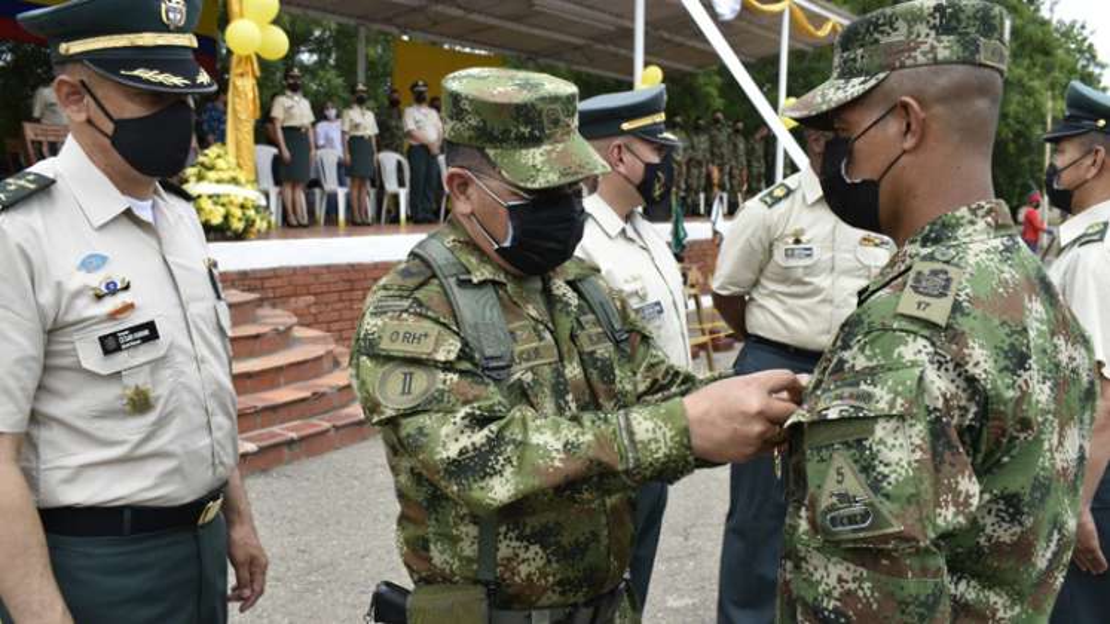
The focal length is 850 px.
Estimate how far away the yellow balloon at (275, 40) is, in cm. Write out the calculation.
Edges: (272, 23), (272, 61)
True span ~ 32.8 cm
Apparent span = 61 - 23 = 38 px
Distance from the camera = focal length * true span / apparent span = 850 * 32.8 / 38 = 733.7 cm
